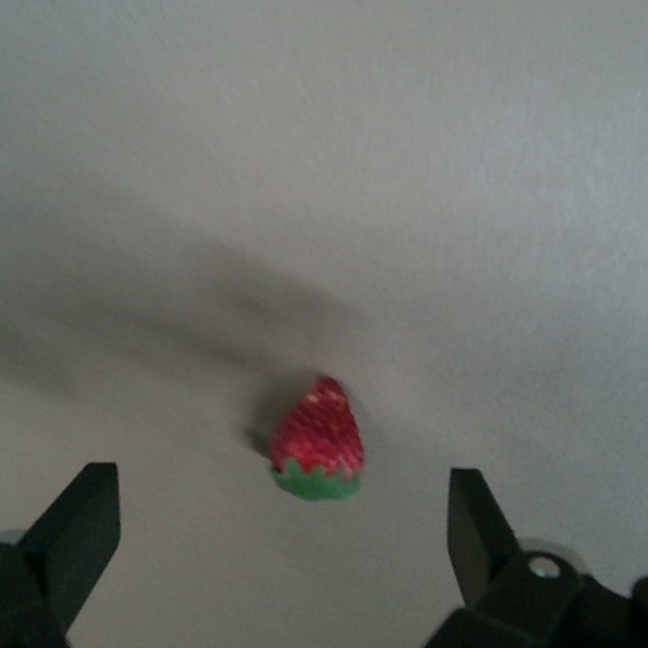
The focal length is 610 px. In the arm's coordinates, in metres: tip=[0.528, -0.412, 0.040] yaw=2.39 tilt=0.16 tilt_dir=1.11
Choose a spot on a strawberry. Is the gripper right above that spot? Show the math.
Strawberry: at (315, 449)
Where the gripper would land: (284, 469)
Error right in the image ~ 0.009 m
Error up in the image ~ 0.006 m
Image right, in the arm's axes = (cos(yaw), sin(yaw)) = (cos(2.39), sin(2.39)) = (-0.731, 0.683)
Image up, in the arm's axes = (-sin(yaw), cos(yaw)) = (-0.683, -0.731)
Move = error right * image right + error up * image up = 0.009 * (-0.731, 0.683) + 0.006 * (-0.683, -0.731) = (-0.011, 0.002) m
New position = tip + move = (0.528, -0.412) + (-0.011, 0.002) = (0.517, -0.410) m
Distance to move = sqrt((-0.011)**2 + 0.002**2) = 0.011 m
Lined up (within 0.02 m)? 0.011 < 0.02, so yes
